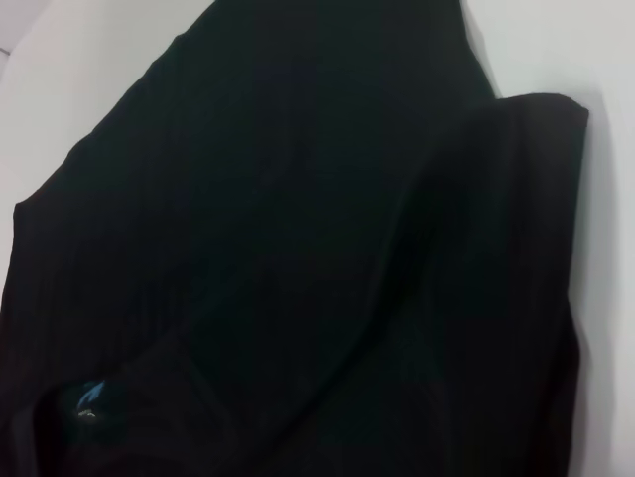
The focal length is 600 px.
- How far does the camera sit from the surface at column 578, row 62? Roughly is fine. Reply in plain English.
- The depth is 23 centimeters.
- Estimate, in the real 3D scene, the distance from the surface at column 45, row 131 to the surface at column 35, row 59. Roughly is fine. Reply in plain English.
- ~20 centimeters
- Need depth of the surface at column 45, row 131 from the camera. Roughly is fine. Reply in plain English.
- About 70 centimeters.
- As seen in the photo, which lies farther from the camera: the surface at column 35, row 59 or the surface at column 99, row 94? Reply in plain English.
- the surface at column 35, row 59
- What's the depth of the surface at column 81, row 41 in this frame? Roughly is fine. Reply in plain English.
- Close to 72 centimeters.
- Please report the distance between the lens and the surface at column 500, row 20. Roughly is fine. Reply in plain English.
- 27 centimeters or so.
